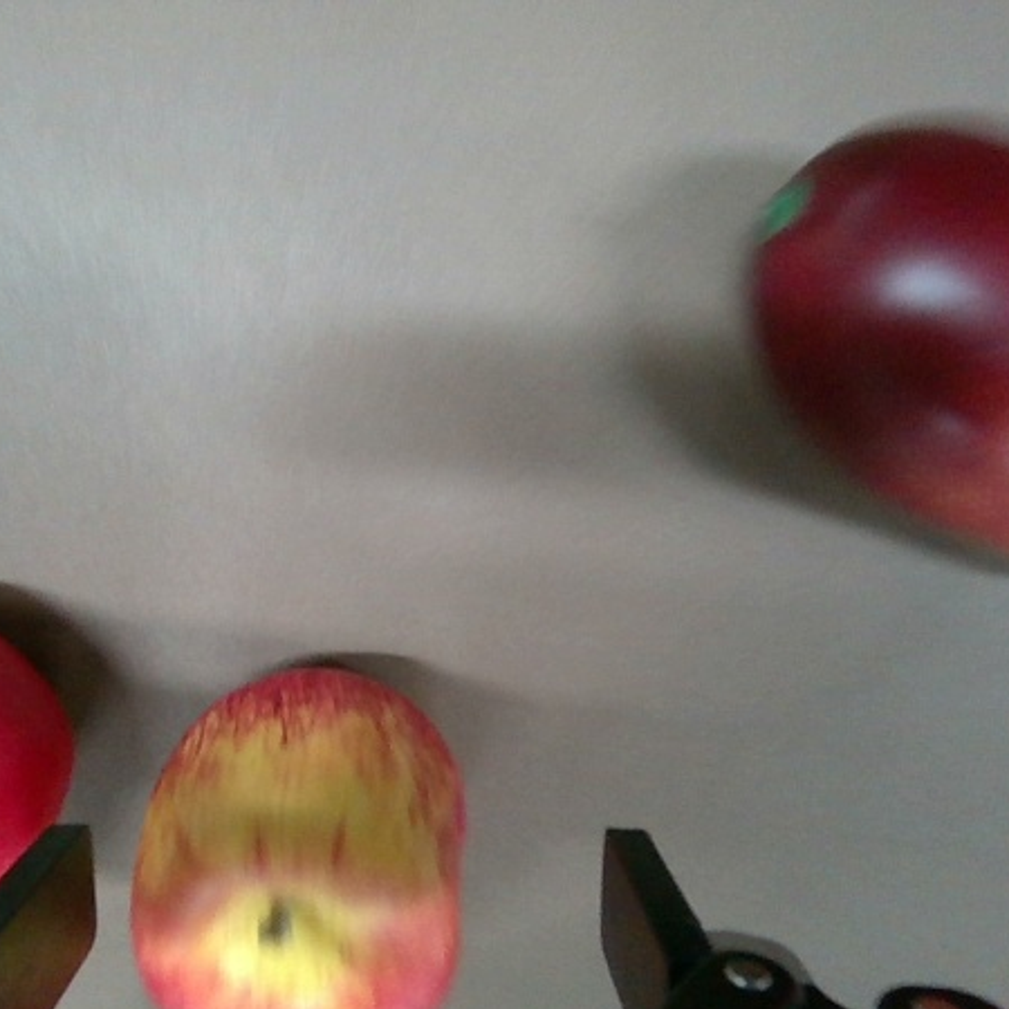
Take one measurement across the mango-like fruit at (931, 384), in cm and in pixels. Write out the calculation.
Real size ≈ 6.7 cm
Edges: (931, 128), (931, 523)
Size in pixels = 523 - 128 = 395 px
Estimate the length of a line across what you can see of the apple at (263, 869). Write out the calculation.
Real size ≈ 6.1 cm
Edges: (134, 864), (459, 877)
Size in pixels = √((459 - 134)² + (877 - 864)²) = 325 px
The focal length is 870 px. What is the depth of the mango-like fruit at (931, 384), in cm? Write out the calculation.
Distance = focal length × real size / size in pixels = 870 × 6.7 / 395 = 14.8 cm
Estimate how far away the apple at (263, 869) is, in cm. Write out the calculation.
Distance = focal length × real size / size in pixels = 870 × 6.1 / 325 = 16.3 cm
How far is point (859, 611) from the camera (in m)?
0.199
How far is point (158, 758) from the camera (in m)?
0.218
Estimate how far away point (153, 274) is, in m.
0.189
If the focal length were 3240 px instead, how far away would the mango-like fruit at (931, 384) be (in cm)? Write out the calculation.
Distance = focal length × real size / size in pixels = 3240 × 6.7 / 395 = 55.0 cm
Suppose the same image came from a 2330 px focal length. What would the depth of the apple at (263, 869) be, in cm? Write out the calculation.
Distance = focal length × real size / size in pixels = 2330 × 6.1 / 325 = 43.7 cm
